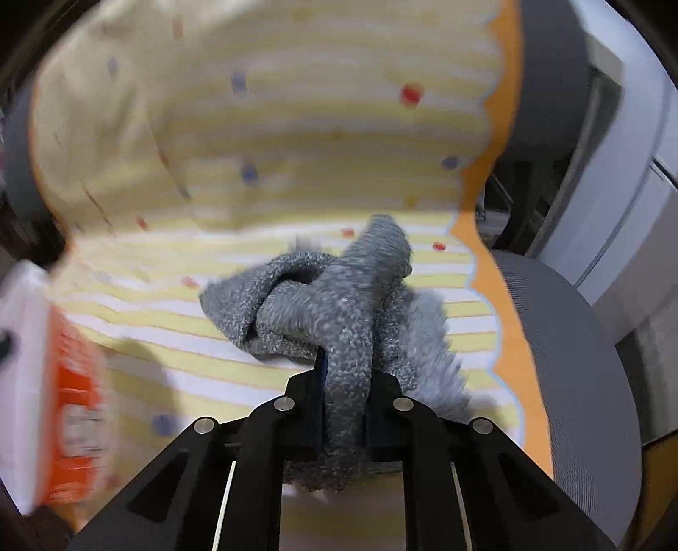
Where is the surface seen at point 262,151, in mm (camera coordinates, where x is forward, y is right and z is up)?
(184, -64, 111)

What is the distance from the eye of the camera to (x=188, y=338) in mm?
150

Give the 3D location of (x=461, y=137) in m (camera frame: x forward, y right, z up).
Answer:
(0.167, 0.096, 0.122)

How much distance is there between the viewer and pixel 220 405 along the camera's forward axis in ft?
0.41

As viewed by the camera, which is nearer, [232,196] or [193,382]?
[193,382]

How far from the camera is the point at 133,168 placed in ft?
0.60

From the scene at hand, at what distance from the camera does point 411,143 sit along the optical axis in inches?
7.03

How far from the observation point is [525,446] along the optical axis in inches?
3.97

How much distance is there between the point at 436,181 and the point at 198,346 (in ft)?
0.76

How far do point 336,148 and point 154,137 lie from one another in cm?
17.0

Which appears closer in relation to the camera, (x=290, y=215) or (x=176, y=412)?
(x=176, y=412)

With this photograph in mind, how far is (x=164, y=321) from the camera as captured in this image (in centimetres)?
15.6

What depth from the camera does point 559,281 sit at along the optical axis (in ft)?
0.58

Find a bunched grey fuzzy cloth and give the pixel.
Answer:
(335, 305)

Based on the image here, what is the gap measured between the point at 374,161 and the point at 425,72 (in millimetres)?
87

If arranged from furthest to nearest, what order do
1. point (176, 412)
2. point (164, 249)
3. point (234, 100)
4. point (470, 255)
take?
1. point (164, 249)
2. point (470, 255)
3. point (234, 100)
4. point (176, 412)

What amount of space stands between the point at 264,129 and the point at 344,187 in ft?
0.28

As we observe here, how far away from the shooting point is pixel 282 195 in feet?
0.72

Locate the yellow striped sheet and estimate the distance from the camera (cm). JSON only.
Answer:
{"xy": [263, 178], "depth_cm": 20.5}
